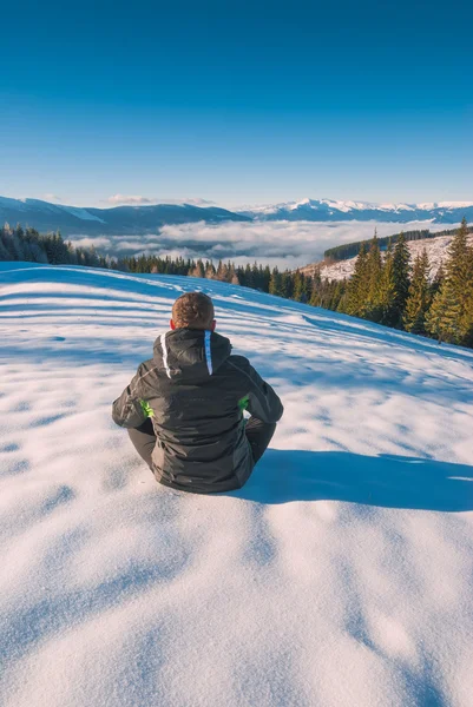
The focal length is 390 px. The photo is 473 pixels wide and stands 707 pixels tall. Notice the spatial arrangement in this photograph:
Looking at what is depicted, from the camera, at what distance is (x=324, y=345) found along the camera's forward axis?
36.8ft

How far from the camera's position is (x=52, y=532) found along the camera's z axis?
2604mm

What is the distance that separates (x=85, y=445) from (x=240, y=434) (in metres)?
1.74

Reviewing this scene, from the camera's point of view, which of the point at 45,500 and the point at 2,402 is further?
the point at 2,402

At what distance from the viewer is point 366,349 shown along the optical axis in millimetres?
11773

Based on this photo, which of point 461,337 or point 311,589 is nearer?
point 311,589

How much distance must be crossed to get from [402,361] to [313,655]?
33.4ft

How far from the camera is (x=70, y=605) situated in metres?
2.06

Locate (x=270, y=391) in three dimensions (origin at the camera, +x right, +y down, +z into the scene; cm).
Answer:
(26, 29, 301)

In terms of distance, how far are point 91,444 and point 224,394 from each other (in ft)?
6.06

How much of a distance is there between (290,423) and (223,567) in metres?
2.61

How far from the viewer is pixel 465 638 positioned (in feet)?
6.71

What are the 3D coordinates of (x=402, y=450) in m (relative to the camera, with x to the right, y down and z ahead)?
(1.88, 1.10, 4.44)

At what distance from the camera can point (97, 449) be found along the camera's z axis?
378 cm

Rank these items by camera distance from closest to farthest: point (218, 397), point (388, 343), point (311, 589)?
point (311, 589)
point (218, 397)
point (388, 343)

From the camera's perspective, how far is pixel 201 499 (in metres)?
3.06

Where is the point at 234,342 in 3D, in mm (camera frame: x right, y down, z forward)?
(-59, -281, 9844)

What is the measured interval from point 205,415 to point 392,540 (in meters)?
1.60

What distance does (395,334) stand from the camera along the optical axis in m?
21.2

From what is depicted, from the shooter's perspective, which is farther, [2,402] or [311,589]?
[2,402]

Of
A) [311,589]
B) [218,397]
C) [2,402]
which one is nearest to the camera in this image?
[311,589]

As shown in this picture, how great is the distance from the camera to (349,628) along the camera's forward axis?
6.68ft

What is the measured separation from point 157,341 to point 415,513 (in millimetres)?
2444
